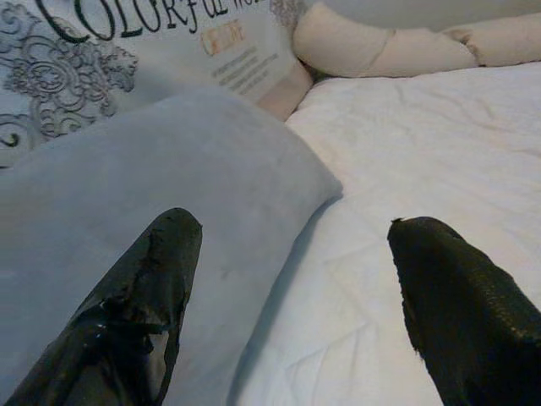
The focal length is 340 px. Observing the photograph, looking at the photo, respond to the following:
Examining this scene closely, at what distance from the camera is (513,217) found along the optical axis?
424 millimetres

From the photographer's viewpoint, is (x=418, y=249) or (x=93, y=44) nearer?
(x=418, y=249)

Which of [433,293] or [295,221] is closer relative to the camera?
[433,293]

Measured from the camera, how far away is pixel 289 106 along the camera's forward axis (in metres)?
0.850

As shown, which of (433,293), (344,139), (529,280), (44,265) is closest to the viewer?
(433,293)

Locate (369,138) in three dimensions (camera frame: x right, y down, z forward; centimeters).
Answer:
(19.7, -12.0, 66.8)

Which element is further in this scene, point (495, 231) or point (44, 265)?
point (495, 231)

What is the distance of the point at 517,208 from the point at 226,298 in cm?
39.5

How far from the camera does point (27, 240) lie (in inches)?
8.22

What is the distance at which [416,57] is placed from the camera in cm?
94.4

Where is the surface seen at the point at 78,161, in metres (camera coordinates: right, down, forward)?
(-0.138, -0.028, 0.251)

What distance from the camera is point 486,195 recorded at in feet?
1.534

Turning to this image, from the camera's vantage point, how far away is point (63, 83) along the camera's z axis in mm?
357

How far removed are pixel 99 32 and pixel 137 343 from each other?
0.443 meters

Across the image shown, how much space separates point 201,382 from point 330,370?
0.114m

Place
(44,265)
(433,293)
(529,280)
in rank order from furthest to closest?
1. (529,280)
2. (44,265)
3. (433,293)

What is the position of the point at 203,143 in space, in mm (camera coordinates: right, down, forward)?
(-61, -54, 326)

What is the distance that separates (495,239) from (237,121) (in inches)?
12.81

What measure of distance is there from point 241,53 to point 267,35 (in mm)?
174

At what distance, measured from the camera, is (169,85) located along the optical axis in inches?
19.79

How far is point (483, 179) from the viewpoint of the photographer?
1.642ft

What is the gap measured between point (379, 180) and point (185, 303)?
0.492 meters

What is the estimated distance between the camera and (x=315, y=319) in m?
0.334
